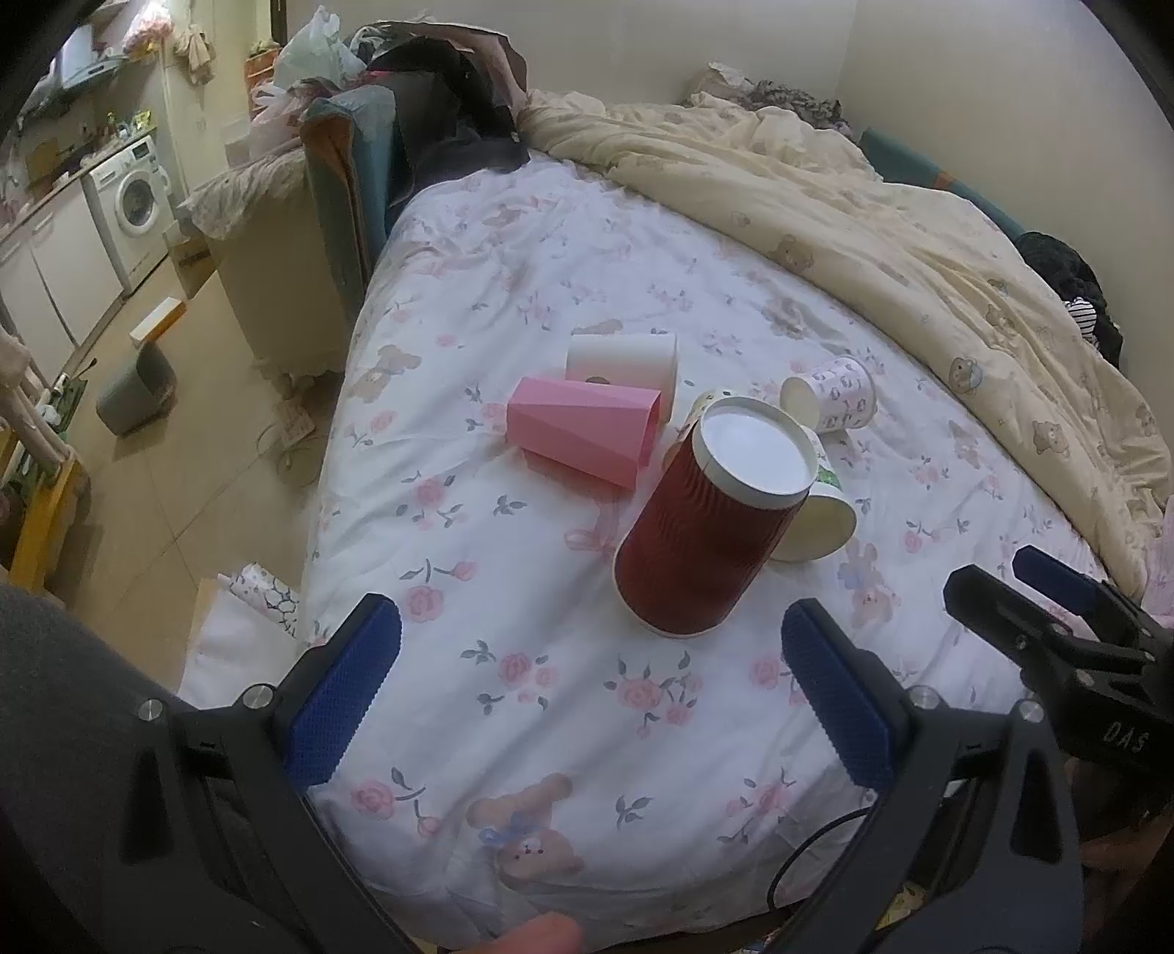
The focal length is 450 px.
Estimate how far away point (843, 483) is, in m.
0.347
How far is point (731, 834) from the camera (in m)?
0.170
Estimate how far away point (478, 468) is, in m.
0.307
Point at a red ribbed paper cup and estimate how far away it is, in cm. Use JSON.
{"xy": [727, 498], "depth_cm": 18.0}
